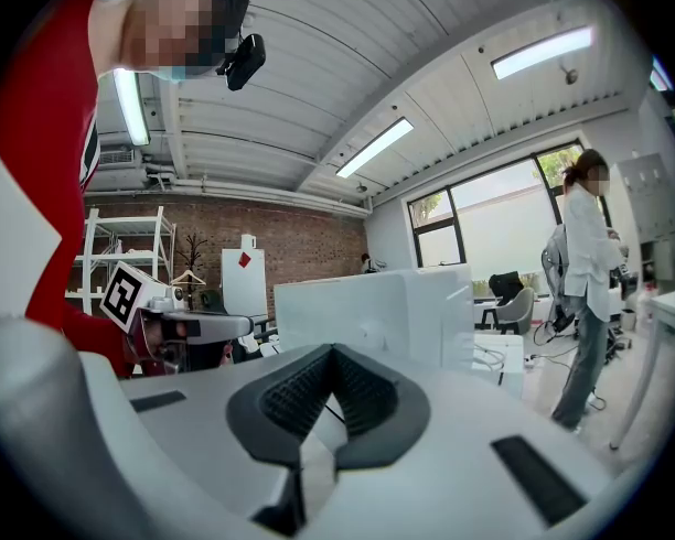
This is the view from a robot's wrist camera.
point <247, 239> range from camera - 198 cm
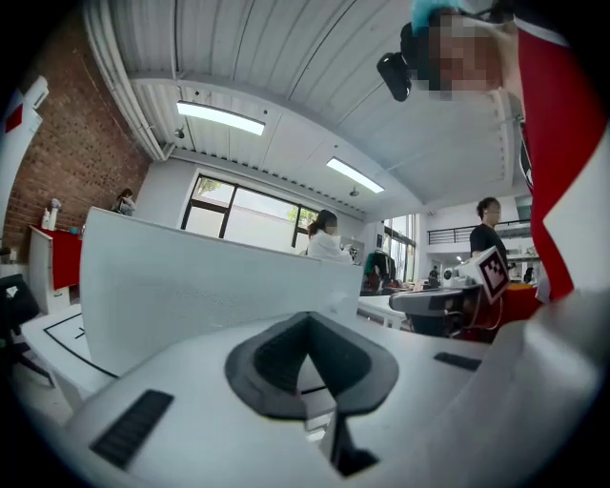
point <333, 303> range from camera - 22 cm
